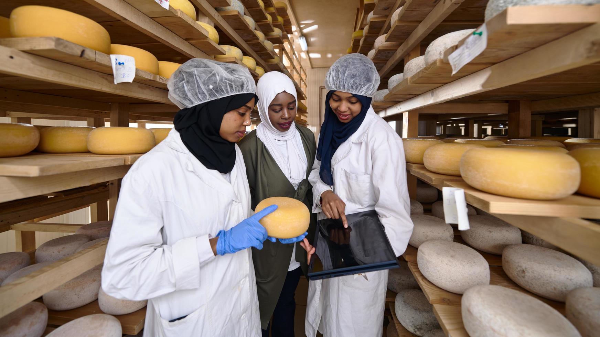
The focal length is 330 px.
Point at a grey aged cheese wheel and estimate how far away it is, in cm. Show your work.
Pixel: (544, 270)
Edges: (502, 258), (591, 285)
Span in pixels = sqrt((591 - 502)^2 + (285 - 258)^2) = 93 px
Physical span ≈ 28.1 cm
Distance from the camera = focal length * physical span / span in pixels = 330 * 28.1 / 93 = 99.7 cm
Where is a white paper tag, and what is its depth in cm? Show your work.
Pixel: (469, 49)
Edges: (452, 74), (486, 29)
Span in pixels = sqrt((486 - 452)^2 + (74 - 29)^2) = 56 px
Physical span ≈ 13.1 cm
Distance from the camera = focal length * physical span / span in pixels = 330 * 13.1 / 56 = 77.2 cm
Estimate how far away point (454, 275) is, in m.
1.074
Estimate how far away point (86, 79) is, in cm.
103.4
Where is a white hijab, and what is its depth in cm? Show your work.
Pixel: (275, 136)
Edges: (266, 74), (296, 187)
Span in pixels = sqrt((296 - 266)^2 + (187 - 74)^2) = 117 px
Physical span ≈ 57.1 cm
Distance from the camera = focal length * physical span / span in pixels = 330 * 57.1 / 117 = 161.1 cm
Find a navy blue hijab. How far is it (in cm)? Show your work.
Pixel: (336, 134)
Edges: (319, 175), (355, 95)
Span in pixels = sqrt((355 - 319)^2 + (175 - 95)^2) = 88 px
Physical span ≈ 39.3 cm
Distance from the camera = focal length * physical span / span in pixels = 330 * 39.3 / 88 = 147.4 cm
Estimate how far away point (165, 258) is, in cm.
94.4
